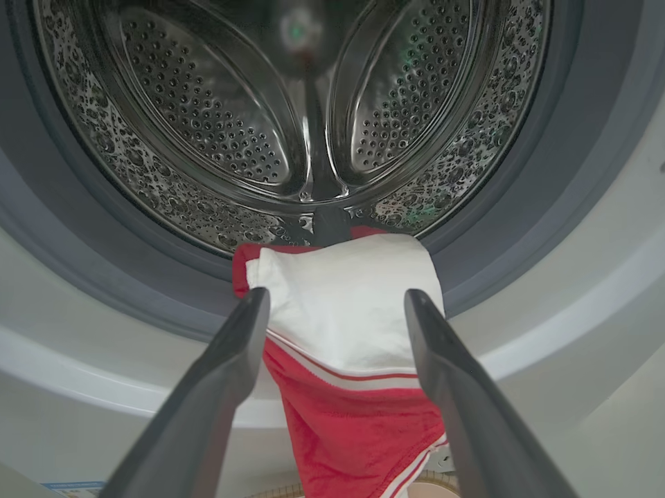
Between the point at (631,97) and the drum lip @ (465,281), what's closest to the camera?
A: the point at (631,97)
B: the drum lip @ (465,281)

A

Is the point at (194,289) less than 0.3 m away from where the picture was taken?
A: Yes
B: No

A

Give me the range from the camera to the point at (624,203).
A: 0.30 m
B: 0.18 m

B

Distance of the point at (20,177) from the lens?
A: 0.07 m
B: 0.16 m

B

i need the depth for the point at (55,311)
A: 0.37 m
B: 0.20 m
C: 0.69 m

B

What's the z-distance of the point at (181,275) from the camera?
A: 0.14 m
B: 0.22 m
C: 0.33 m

B

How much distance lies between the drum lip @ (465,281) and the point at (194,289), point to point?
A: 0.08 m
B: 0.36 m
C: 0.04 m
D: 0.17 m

D

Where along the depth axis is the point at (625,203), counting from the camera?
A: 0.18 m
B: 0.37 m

A

